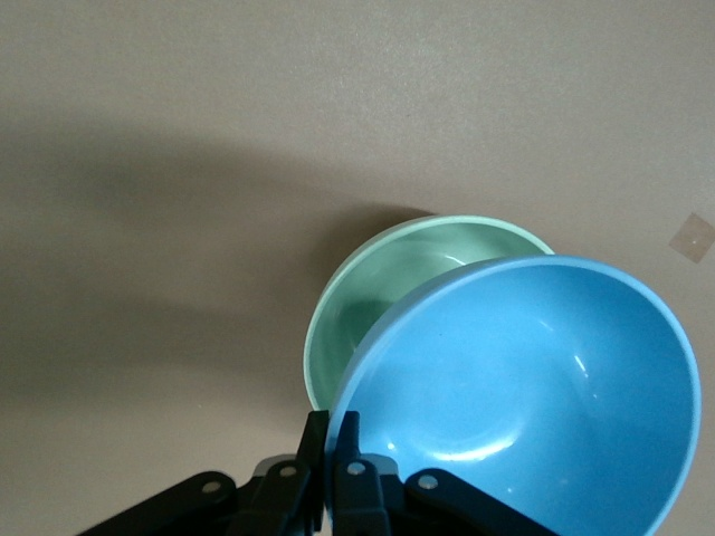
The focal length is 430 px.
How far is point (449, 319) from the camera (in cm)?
15.8
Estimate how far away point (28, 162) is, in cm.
19.5
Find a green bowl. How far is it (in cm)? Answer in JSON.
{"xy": [422, 248], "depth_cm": 21.1}
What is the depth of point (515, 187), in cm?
23.8
